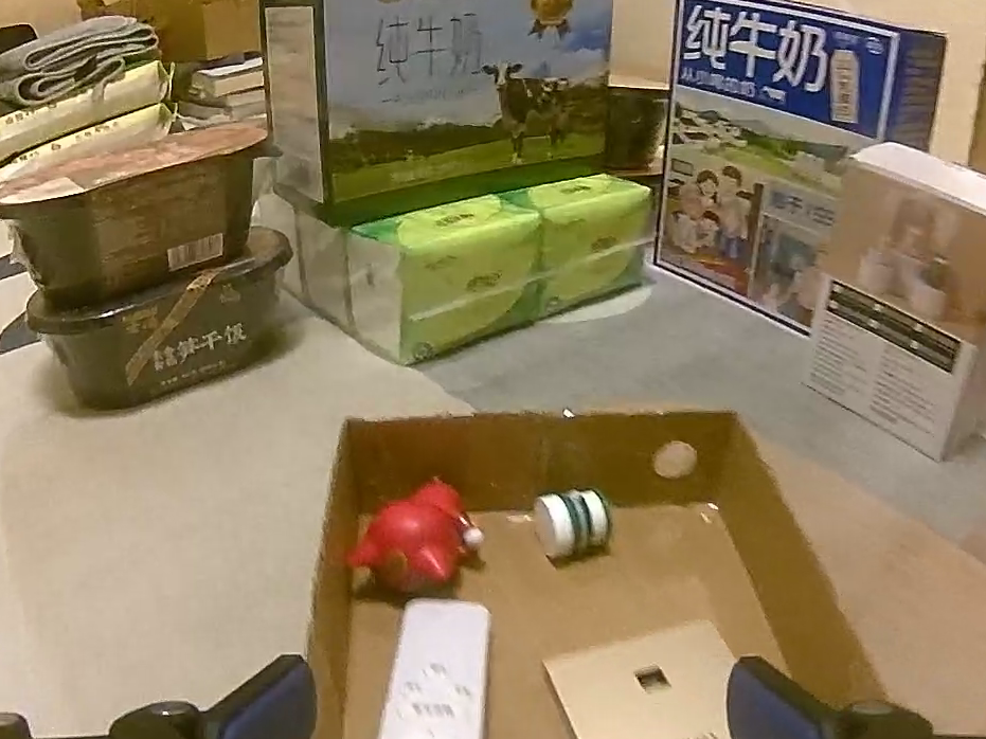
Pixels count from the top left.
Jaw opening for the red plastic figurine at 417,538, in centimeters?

5

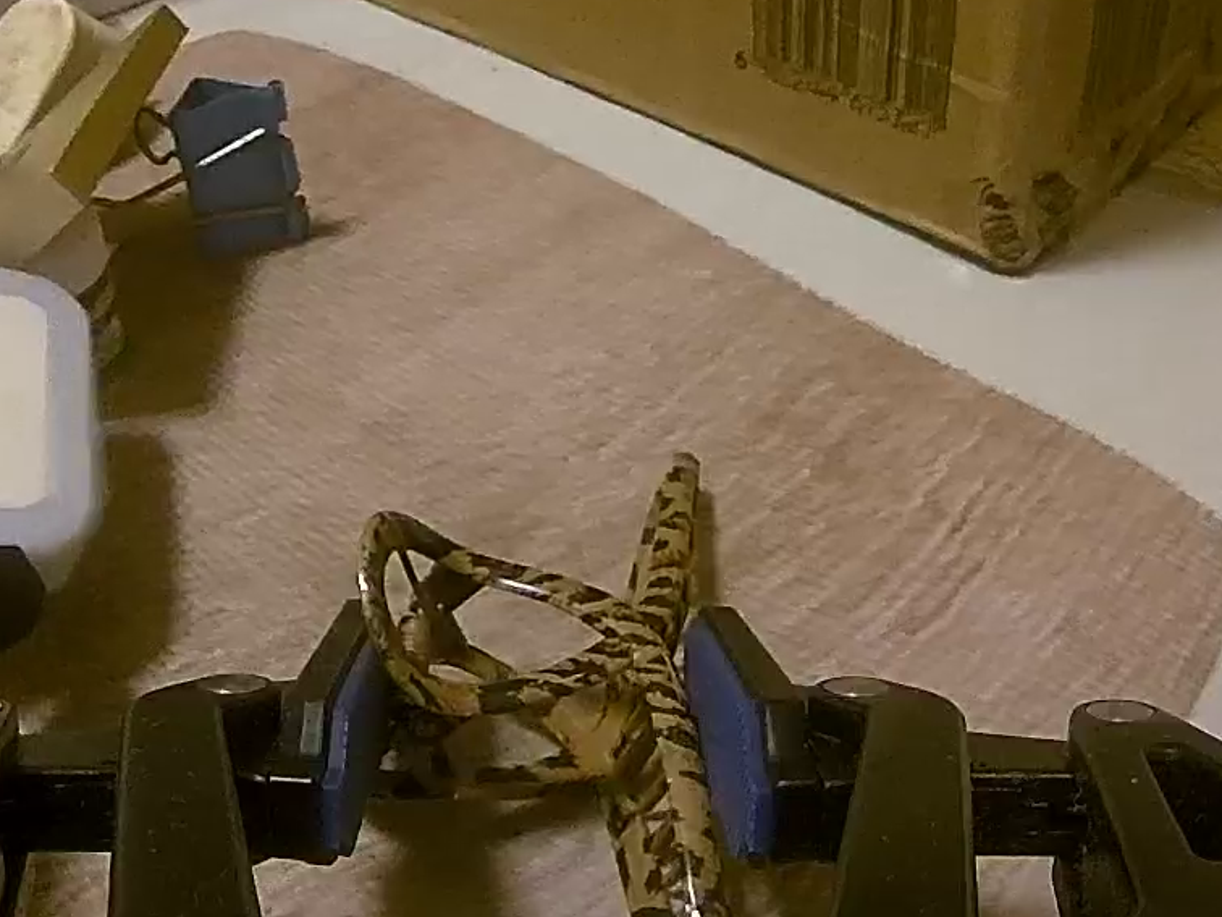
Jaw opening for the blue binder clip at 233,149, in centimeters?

3

